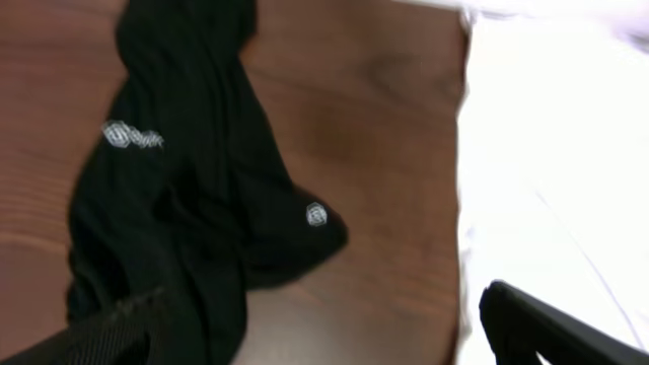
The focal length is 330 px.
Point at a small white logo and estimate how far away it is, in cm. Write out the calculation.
Position in the image: (123, 135)
Edges: (103, 134), (158, 134)
Apparent size = 158 - 103 = 55 px
Physical size ~ 5.7 cm
Depth = focal length * physical size / apparent size = 330 * 5.7 / 55 = 34.2 cm
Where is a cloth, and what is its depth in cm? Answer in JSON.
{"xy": [553, 117], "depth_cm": 36.1}
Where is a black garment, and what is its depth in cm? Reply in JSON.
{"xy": [197, 224], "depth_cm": 29.4}
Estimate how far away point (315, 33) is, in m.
0.381
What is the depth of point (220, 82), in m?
0.349
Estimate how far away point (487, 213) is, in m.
0.342
